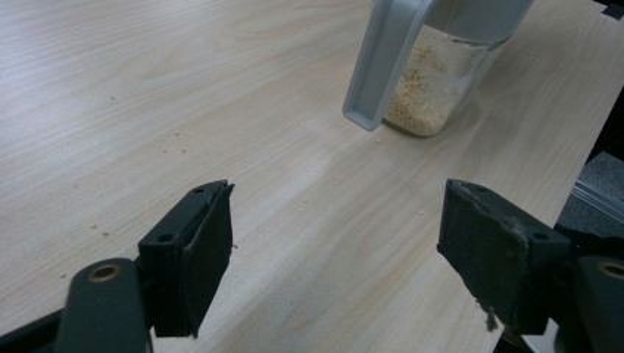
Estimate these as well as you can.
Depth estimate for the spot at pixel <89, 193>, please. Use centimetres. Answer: 15
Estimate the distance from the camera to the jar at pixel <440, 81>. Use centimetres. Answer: 17
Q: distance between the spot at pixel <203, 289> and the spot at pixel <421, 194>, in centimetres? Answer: 13
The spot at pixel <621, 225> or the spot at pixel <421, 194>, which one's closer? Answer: spot at pixel <421, 194>
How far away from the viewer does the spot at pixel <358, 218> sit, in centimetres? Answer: 16
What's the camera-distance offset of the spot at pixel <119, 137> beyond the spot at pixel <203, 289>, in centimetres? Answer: 10
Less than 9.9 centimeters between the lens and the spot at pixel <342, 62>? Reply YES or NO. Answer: NO
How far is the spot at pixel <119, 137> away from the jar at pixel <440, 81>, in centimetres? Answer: 18
